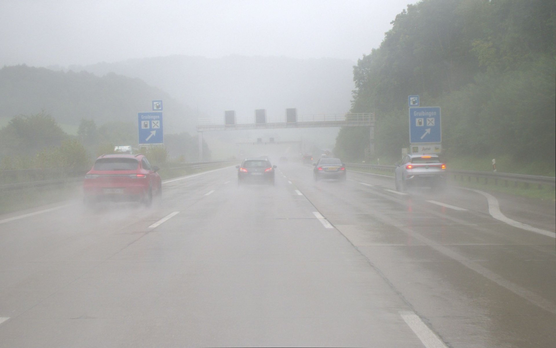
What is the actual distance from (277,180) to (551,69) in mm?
14194

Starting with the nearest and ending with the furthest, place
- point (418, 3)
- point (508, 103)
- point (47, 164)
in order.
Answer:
point (47, 164)
point (508, 103)
point (418, 3)

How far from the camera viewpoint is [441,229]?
7713cm

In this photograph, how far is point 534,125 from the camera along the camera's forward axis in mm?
48330

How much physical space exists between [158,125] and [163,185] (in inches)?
184

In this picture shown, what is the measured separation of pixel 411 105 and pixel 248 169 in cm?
3352

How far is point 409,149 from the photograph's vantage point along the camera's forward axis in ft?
254

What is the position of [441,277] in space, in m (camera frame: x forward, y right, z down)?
(76.70, 12.75, 8.17)

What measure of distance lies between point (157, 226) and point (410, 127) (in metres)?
21.2

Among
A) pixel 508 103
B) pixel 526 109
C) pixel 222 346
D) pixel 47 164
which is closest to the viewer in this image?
pixel 222 346

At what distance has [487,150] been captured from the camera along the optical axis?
7647cm

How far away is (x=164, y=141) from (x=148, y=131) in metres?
1.51

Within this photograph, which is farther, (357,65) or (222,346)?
(357,65)

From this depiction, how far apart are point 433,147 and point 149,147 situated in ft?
72.7

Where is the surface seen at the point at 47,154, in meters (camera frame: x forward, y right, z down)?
(35.64, -8.23, -0.58)

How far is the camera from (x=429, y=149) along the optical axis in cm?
7709

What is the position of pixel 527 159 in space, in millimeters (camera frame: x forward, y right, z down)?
(57878, 14654, -643)

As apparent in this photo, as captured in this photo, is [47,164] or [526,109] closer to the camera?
[47,164]

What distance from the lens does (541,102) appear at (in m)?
46.3

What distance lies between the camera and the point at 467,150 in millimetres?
76757

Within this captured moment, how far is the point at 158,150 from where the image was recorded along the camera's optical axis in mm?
77519

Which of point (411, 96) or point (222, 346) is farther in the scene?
point (411, 96)

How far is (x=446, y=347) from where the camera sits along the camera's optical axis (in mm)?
7839
